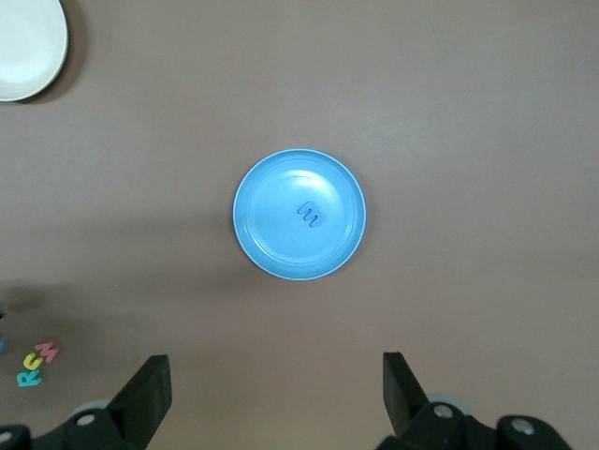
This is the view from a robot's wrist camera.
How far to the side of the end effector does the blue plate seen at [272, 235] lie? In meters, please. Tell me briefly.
Around 0.030m left.

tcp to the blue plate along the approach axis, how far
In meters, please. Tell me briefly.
0.402m more.

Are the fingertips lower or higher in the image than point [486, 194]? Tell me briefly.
The fingertips are lower in the image.

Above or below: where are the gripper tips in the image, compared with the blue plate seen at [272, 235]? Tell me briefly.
In the image, the gripper tips are below the blue plate seen at [272, 235].

